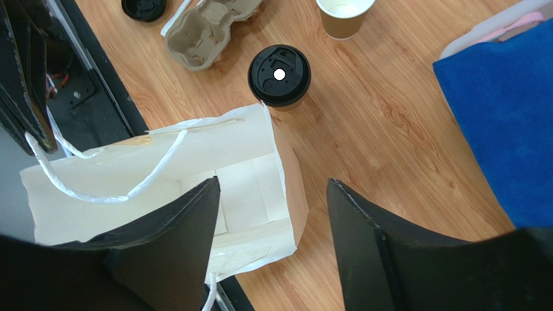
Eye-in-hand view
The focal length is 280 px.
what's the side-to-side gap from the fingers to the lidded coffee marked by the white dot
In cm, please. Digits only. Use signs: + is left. -0.9
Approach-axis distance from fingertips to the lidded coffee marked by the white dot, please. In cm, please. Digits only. 24.3
